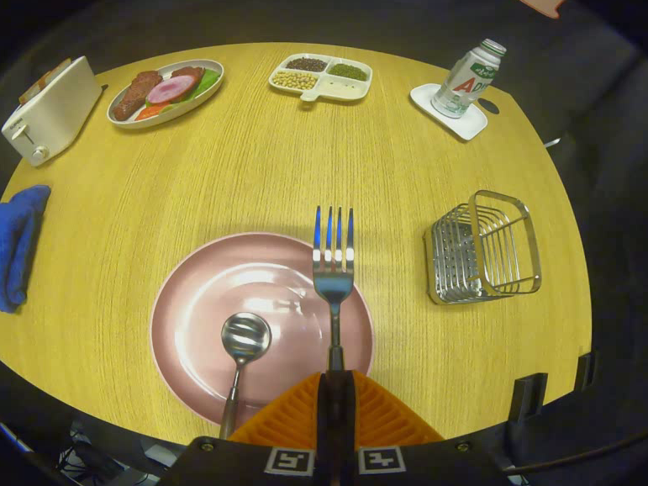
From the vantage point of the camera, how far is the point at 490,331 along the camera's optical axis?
26.6cm

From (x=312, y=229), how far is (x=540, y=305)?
33.5 cm

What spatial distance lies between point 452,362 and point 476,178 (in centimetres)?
29.9

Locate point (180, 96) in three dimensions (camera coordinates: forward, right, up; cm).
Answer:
(31.1, -21.3, 25.5)

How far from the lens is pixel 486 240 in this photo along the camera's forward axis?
0.973 feet

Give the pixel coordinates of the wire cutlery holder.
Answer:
(483,246)

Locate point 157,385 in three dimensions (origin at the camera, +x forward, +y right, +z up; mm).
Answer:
(200, -168, -154)

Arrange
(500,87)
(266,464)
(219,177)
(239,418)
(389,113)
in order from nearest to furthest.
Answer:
1. (266,464)
2. (239,418)
3. (219,177)
4. (389,113)
5. (500,87)

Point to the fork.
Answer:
[334,258]

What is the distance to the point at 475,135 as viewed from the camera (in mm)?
407

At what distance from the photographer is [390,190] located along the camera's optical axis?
0.320 m

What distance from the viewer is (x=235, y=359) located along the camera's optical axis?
20.9 centimetres

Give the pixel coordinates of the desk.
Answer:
(149, 208)

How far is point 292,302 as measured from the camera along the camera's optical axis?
24.4 centimetres

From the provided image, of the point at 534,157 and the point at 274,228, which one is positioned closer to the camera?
the point at 274,228

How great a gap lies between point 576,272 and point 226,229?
1.805 ft

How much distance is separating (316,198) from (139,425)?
35.2 centimetres

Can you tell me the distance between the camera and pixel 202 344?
21.8cm

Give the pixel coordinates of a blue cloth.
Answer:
[9,246]

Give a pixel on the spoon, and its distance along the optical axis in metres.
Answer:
(244, 342), 0.214 metres

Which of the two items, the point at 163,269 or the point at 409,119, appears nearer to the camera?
the point at 163,269

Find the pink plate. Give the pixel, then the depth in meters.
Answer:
[199,292], 0.233 meters

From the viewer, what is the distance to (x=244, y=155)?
31.0 centimetres
